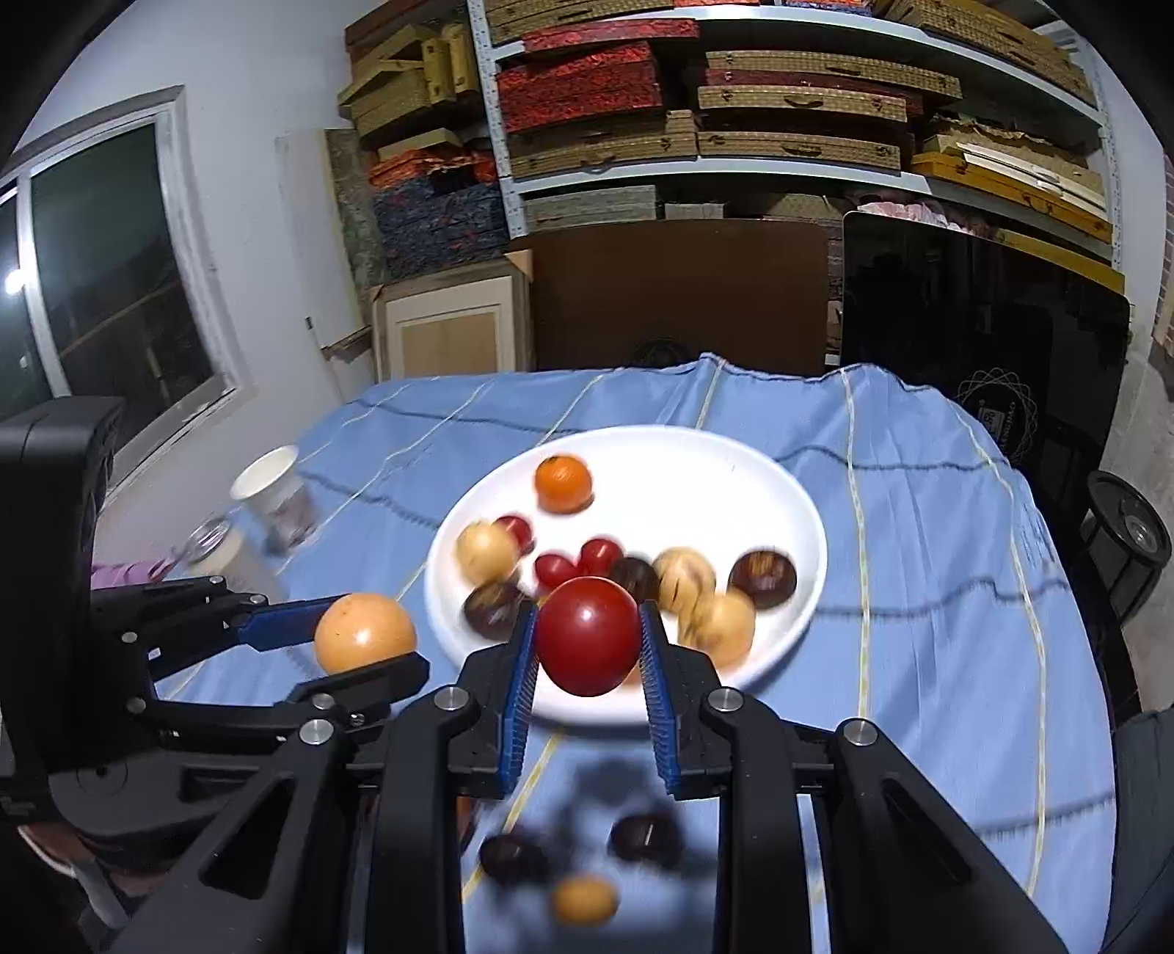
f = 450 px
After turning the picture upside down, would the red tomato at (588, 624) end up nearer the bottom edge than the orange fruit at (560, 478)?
No.
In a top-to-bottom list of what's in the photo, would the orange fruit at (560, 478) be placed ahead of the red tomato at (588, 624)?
Yes.
